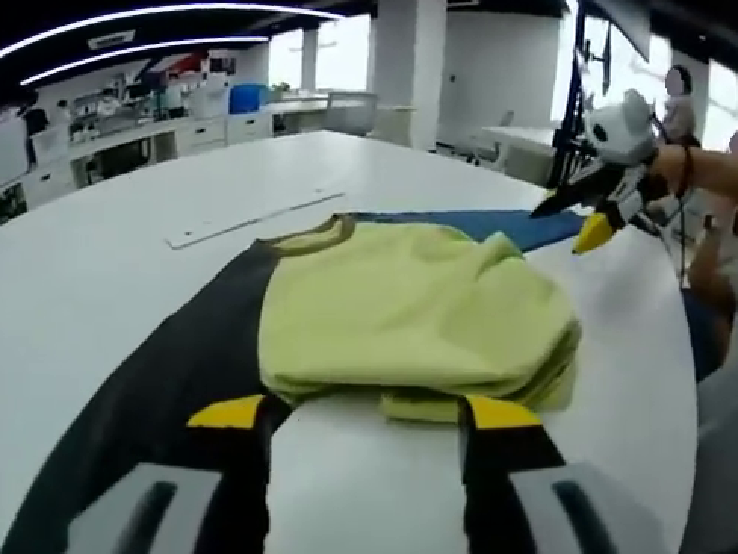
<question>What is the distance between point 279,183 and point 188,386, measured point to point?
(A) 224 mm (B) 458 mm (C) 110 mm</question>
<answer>B</answer>
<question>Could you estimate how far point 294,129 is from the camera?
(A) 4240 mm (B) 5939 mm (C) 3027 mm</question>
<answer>C</answer>
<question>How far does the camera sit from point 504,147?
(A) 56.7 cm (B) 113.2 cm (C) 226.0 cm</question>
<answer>C</answer>
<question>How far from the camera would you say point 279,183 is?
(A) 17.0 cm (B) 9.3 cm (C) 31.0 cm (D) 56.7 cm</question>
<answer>D</answer>
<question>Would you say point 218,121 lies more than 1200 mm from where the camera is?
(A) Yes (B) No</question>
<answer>A</answer>
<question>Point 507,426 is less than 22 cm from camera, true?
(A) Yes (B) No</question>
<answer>A</answer>
